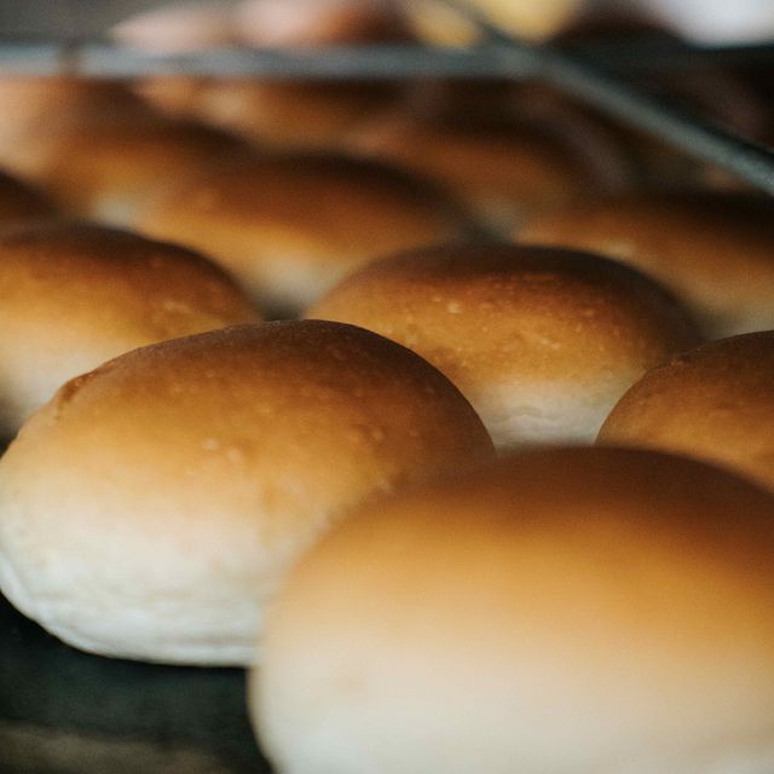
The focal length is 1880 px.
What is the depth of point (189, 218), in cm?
60.5
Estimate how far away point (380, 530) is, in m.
0.36
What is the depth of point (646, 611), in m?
0.34
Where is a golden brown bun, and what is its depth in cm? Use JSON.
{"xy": [521, 330], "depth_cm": 48.3}
